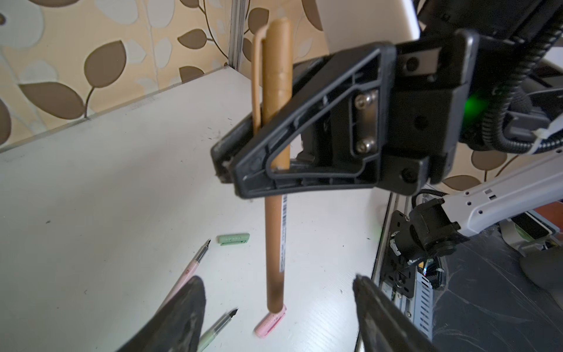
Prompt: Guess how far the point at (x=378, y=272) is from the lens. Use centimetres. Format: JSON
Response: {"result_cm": 42.1}

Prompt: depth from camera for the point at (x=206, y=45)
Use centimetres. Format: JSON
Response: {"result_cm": 66.2}

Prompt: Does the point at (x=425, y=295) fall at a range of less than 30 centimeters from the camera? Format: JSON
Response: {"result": false}

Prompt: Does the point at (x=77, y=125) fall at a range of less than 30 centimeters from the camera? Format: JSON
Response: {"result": false}

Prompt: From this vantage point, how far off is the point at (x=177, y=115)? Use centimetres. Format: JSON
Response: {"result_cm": 53.5}

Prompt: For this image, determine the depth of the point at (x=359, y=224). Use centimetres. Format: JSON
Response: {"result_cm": 48.3}

